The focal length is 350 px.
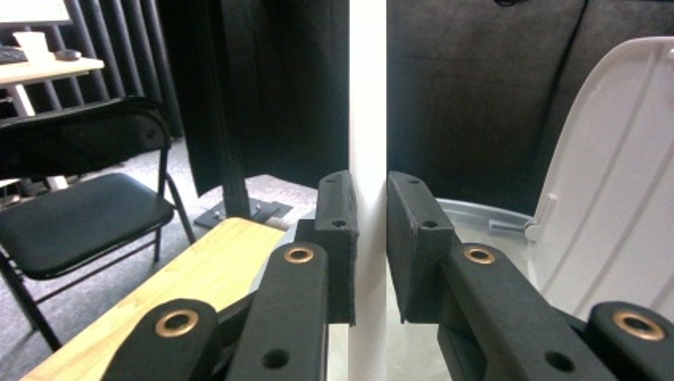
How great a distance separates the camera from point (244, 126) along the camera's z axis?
1.473 m

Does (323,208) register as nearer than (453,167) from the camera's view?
Yes

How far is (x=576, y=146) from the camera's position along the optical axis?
0.661 ft

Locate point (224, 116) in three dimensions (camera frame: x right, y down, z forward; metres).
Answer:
(-0.440, -0.293, 1.369)

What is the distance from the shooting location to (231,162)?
147.3 centimetres

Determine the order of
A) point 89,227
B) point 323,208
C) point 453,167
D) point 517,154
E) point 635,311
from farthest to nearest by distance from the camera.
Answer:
1. point 453,167
2. point 517,154
3. point 89,227
4. point 323,208
5. point 635,311

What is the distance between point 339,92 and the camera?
4.316 ft

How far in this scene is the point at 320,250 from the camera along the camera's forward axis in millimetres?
75

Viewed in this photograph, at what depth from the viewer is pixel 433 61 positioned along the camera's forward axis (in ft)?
3.728

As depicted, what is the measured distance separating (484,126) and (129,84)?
1932mm

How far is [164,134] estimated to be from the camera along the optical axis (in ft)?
2.902

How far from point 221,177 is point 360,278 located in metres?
1.521

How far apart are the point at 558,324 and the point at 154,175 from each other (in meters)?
2.290

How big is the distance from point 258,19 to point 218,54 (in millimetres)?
214

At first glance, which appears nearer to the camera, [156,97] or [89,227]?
[89,227]

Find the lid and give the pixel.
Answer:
(603, 159)

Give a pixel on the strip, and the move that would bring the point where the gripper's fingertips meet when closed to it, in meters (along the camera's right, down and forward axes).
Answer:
(366, 119), offset (0.000, -0.030, 0.004)

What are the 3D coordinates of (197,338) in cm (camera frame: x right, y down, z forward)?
(-2.2, 2.4, 5.5)

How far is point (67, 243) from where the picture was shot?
0.836 metres
